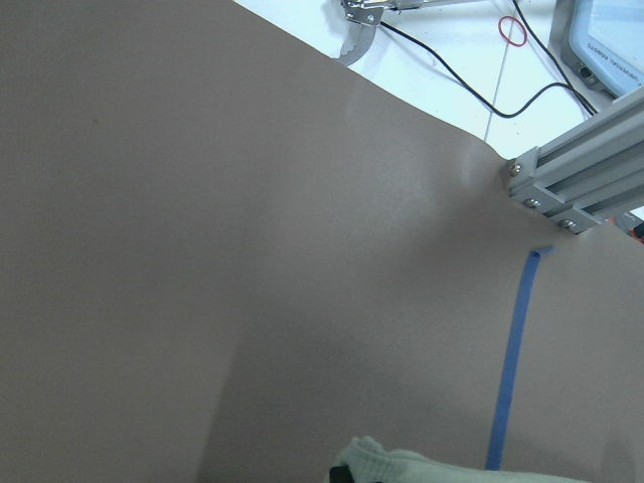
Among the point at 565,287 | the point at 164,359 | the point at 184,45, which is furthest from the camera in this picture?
the point at 565,287

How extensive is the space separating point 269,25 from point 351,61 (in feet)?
0.502

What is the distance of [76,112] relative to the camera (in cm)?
24.0

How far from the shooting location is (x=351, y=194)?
28.6cm

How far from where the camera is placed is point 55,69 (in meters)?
0.242

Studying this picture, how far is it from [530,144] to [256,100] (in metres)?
0.356

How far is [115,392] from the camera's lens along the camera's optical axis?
210mm

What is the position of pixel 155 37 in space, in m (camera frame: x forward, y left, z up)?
(0.268, 0.096, 0.118)

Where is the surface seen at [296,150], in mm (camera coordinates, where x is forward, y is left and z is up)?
(281, 16, 56)

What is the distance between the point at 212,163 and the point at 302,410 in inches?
5.52

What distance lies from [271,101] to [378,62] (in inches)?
8.71

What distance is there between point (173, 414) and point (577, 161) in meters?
0.266

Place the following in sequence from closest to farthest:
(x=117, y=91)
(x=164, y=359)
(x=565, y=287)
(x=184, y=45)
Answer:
1. (x=164, y=359)
2. (x=117, y=91)
3. (x=184, y=45)
4. (x=565, y=287)

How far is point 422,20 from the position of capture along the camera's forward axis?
0.504 meters

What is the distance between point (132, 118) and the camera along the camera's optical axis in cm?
25.0

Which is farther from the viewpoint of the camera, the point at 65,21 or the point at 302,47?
the point at 302,47

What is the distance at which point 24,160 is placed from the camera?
0.736 feet

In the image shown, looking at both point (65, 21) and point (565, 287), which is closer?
point (65, 21)

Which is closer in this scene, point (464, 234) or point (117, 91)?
point (117, 91)

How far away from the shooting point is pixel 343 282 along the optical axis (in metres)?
0.267

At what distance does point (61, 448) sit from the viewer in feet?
0.647

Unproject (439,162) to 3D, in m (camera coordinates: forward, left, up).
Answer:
(0.319, -0.079, 0.056)

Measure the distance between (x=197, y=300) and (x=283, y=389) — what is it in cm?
6.3
